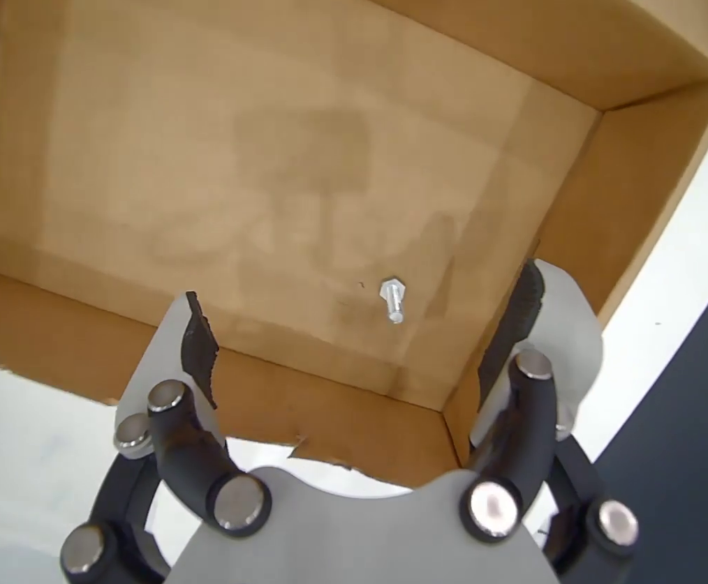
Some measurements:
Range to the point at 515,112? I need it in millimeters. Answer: Approximately 161 mm
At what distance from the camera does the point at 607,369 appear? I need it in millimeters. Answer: Approximately 218 mm
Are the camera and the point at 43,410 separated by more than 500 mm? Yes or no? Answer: No
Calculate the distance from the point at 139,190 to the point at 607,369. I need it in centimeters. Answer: Approximately 31.2 cm
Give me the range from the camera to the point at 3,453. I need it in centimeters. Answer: Approximately 25.6 cm
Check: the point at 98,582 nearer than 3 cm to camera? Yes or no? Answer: No
